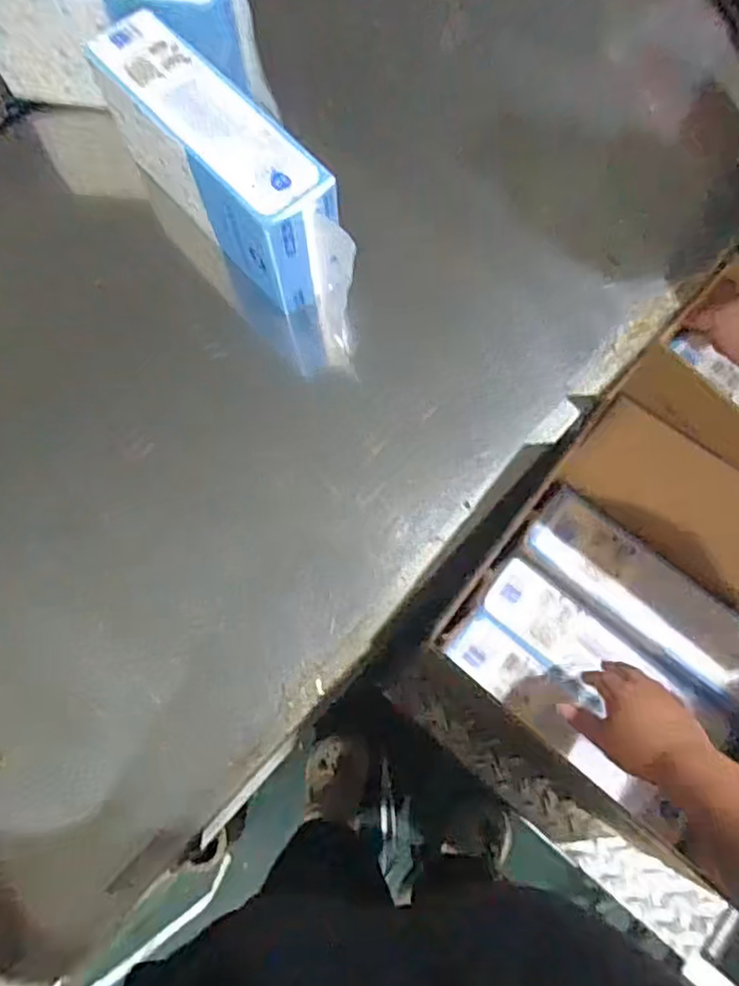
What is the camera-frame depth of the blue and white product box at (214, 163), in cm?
72.1
